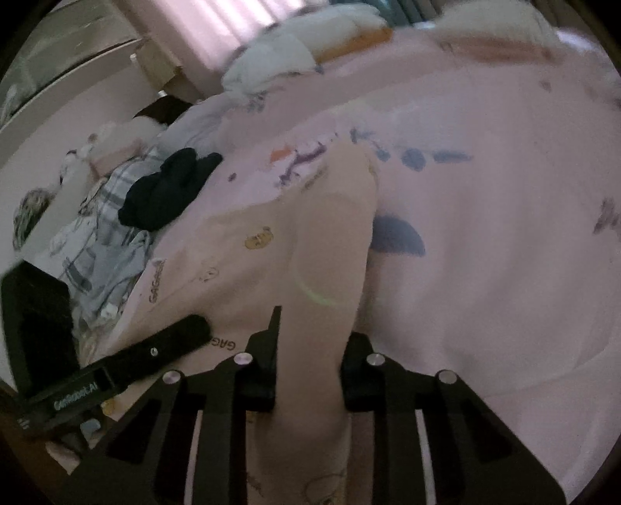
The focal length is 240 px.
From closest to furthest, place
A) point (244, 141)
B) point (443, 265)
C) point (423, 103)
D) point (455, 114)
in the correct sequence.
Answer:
point (443, 265) < point (455, 114) < point (423, 103) < point (244, 141)

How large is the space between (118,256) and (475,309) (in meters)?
0.676

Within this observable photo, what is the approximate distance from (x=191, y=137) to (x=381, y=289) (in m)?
0.864

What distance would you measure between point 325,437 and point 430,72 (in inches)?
19.17

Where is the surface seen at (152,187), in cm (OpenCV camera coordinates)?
(-43.4, -17.9, 52.6)

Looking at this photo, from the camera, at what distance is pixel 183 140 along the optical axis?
70.6 centimetres

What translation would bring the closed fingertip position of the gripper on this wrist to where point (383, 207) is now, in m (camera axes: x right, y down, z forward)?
(0.052, -0.070, 0.039)

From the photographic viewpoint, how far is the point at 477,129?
0.553ft

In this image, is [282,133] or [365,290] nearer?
[365,290]

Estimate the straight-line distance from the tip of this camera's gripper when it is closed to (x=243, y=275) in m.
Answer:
0.078

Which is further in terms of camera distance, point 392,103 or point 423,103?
point 392,103

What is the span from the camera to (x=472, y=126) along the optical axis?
17.5 centimetres

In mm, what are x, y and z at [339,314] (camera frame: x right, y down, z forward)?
(11, 25, 94)

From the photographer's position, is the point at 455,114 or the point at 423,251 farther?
the point at 455,114

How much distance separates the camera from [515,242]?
0.097 metres

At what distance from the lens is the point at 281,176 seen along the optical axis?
1.016 feet

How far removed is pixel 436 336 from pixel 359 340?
39mm

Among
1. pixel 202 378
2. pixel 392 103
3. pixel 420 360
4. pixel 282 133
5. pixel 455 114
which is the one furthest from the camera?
pixel 282 133

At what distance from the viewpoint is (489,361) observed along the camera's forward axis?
7.4cm

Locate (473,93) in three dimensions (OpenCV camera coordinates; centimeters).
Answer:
(21.5, -21.3, 20.7)

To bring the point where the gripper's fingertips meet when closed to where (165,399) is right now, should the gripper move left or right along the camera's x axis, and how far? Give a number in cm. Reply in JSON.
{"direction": "left", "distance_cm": 4.7}

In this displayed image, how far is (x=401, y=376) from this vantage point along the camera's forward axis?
0.227 feet

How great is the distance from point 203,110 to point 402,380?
3.404 feet

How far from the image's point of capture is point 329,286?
102mm

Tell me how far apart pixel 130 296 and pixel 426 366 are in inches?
19.32

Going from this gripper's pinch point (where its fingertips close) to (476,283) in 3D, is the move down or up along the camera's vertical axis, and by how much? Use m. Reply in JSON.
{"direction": "up", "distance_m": 0.021}

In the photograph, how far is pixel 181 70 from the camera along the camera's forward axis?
3.161 ft
